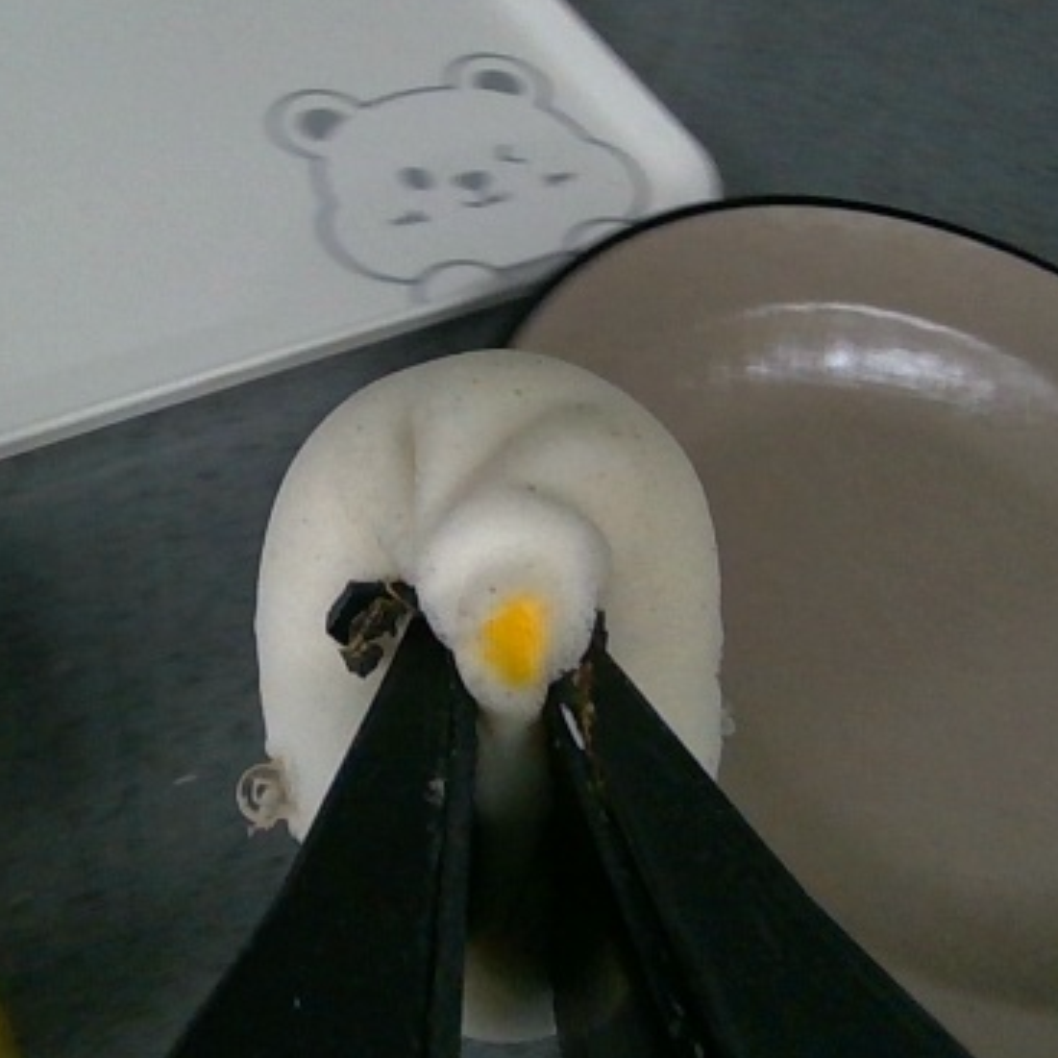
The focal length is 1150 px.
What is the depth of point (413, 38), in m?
0.408
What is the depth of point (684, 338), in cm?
28.1
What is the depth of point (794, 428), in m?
0.285
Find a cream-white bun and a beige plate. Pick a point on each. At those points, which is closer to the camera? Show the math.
Cream-white bun: pixel (500, 482), depth: about 9.4 cm
Beige plate: pixel (1010, 534), depth: about 27.9 cm
Depths: 9.4 < 27.9
Closer to the camera: cream-white bun
